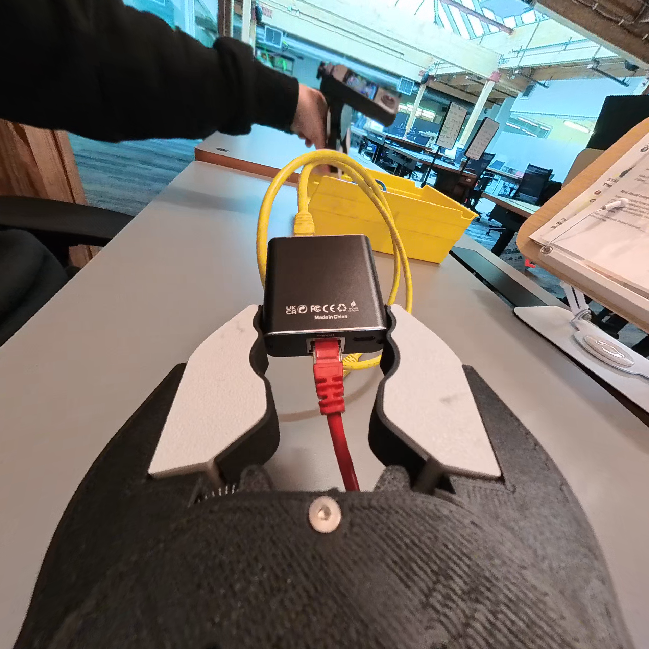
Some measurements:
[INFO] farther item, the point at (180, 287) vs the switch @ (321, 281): point at (180, 287)
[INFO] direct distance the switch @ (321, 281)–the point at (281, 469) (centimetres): 12.1
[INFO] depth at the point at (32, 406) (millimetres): 159
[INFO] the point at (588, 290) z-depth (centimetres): 33.0
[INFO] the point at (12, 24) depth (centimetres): 24.3
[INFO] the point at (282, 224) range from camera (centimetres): 48.8
